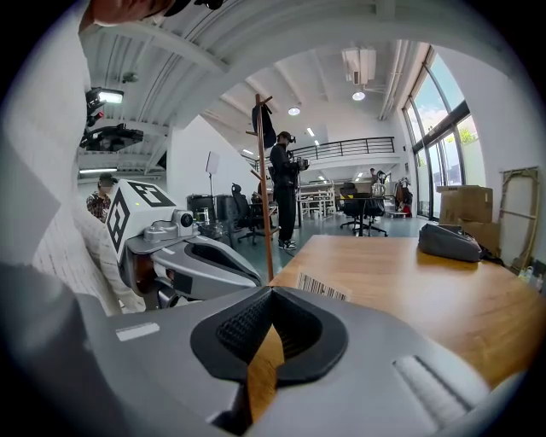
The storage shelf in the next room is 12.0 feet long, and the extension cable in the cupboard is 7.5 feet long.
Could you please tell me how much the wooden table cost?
Can't tell its price from the photo
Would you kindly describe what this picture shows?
A fisheye view from a grey gripper shows a wooden table in a bright, high-ceilinged workspace, with a person in dark clothes standing beyond it, office chairs, cardboard boxes and large windows.
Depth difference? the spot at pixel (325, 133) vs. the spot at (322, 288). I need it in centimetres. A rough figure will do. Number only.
489
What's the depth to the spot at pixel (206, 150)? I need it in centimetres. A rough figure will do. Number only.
286
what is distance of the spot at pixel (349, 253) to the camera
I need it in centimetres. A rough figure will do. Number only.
55
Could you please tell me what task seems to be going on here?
Using grippers at a wooden table
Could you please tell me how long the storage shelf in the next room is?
The storage shelf in the next room is 12.0 feet long.
